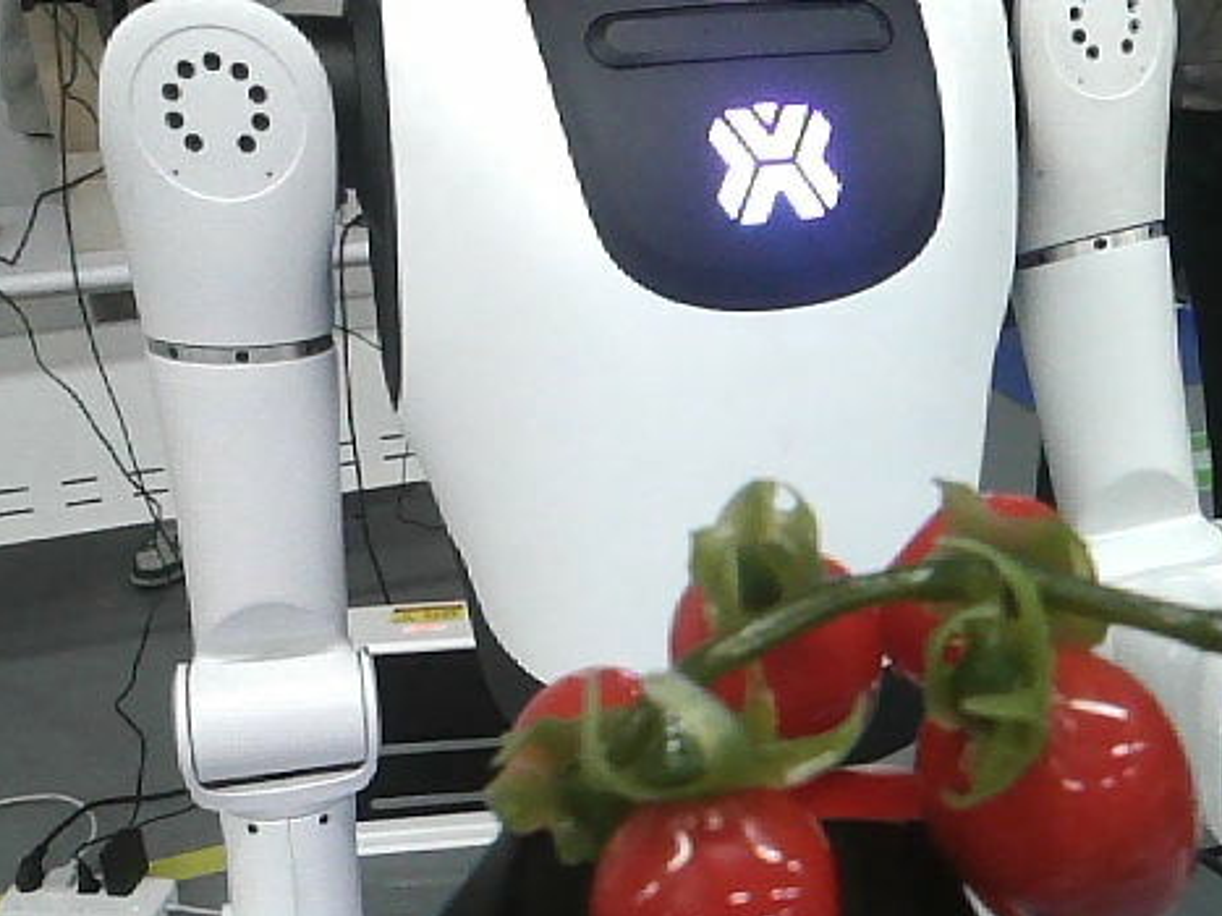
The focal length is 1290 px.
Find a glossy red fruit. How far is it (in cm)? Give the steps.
Position in the image: (1079, 849)
Edges: (958, 871), (1181, 746)
Apparent span = √((1181 - 958)² + (871 - 746)²) = 256 px
True span ≈ 1.9 cm
Depth = focal length · true span / apparent span = 1290 · 1.9 / 256 = 9.6 cm
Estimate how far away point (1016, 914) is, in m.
0.10
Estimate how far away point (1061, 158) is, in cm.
67.1
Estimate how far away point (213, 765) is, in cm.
65.1
